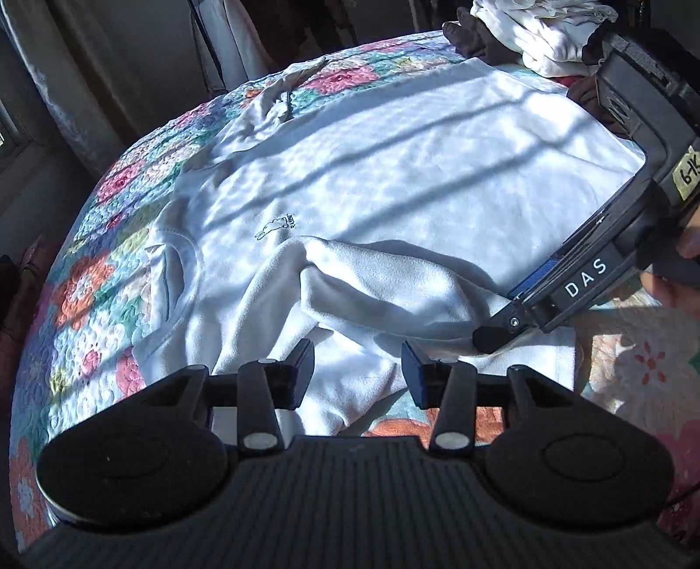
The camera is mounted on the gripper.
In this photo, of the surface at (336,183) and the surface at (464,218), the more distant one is the surface at (336,183).
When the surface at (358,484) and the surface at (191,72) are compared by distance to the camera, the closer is the surface at (358,484).
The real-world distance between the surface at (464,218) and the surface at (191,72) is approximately 134.6 cm.
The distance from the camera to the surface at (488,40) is 50.7 cm.
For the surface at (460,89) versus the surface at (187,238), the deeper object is the surface at (460,89).
